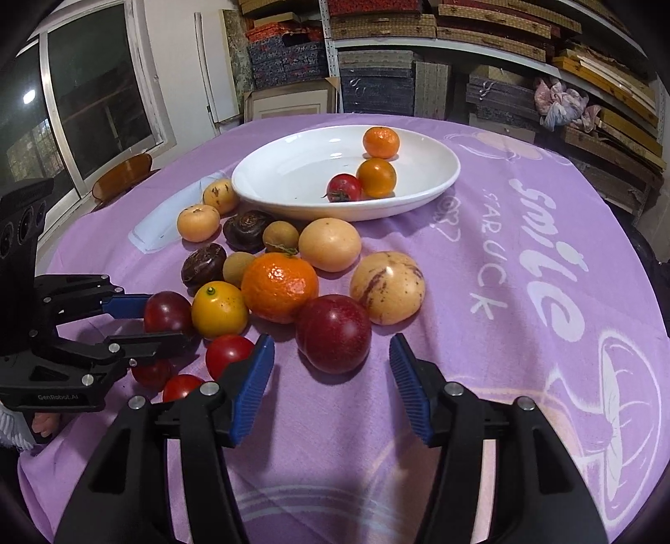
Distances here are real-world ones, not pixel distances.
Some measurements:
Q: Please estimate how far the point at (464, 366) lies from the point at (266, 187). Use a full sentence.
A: The distance of the point at (464, 366) from the point at (266, 187) is about 26.7 centimetres.
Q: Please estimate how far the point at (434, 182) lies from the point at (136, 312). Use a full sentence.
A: The distance of the point at (434, 182) from the point at (136, 312) is about 29.2 centimetres.
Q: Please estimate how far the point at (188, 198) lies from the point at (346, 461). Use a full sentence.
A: The distance of the point at (188, 198) from the point at (346, 461) is about 34.1 centimetres.
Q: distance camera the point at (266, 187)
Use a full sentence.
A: The distance from the camera to the point at (266, 187) is 28.0 centimetres.
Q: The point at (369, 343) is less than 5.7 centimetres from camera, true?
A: no
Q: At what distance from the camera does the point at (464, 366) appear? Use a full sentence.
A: Relative to the camera, the point at (464, 366) sits at a depth of 11.9 centimetres.
